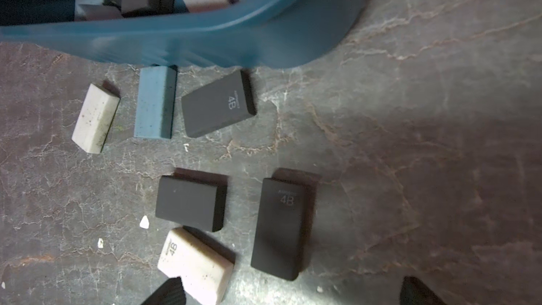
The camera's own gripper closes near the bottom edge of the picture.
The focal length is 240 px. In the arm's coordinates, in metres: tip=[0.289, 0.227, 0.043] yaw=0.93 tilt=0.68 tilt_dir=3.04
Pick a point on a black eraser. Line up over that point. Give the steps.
Black eraser: at (217, 105)
Where the gripper would land: (317, 268)
Offset right in the picture ≈ -0.056 m
Offset up in the picture ≈ 0.082 m
Picture right, in the arm's axes = (cos(yaw), sin(yaw)) = (cos(0.93), sin(0.93)) = (0.598, 0.802)
Picture up, in the arm's axes = (-sin(yaw), cos(yaw)) = (-0.802, 0.598)
Move = offset right * picture right + offset up * picture up = -0.056 * (0.598, 0.802) + 0.082 * (-0.802, 0.598) = (-0.099, 0.004) m
Goal = tip + move = (0.289, 0.227) + (-0.099, 0.004) = (0.190, 0.231) m
Length of the move = sqrt((-0.099)^2 + 0.004^2) = 0.099 m
Already lined up (within 0.02 m)? 0.099 >= 0.02, so no
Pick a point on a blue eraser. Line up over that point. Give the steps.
Blue eraser: at (154, 102)
Where the gripper would land: (317, 268)
Offset right in the picture ≈ -0.106 m
Offset up in the picture ≈ 0.089 m
Picture right, in the arm's axes = (cos(yaw), sin(yaw)) = (cos(0.93), sin(0.93)) = (0.598, 0.802)
Picture up, in the arm's axes = (-sin(yaw), cos(yaw)) = (-0.802, 0.598)
Move = offset right * picture right + offset up * picture up = -0.106 * (0.598, 0.802) + 0.089 * (-0.802, 0.598) = (-0.135, -0.032) m
Goal = tip + move = (0.289, 0.227) + (-0.135, -0.032) = (0.154, 0.195) m
Length of the move = sqrt((-0.135)^2 + (-0.032)^2) = 0.139 m
Already lined up (within 0.02 m)? 0.139 >= 0.02, so no
